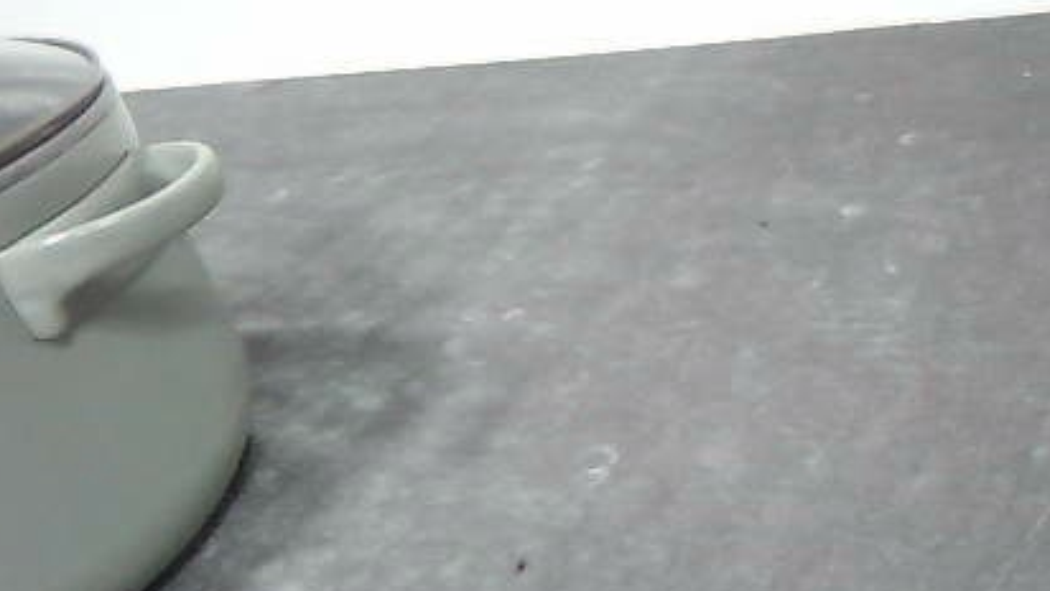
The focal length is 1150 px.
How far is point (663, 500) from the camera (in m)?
0.360
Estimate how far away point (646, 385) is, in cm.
41.9
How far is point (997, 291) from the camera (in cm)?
43.3
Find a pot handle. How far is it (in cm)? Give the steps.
Pixel: (64, 258)
Endpoints: (14, 305), (216, 158)
Size in pixels = √((216 − 14)² + (305 − 158)²) = 250 px
Physical size ≈ 6.4 cm
Depth = focal length × physical size ÷ size in pixels = 1150 × 6.4 ÷ 250 = 29.4 cm
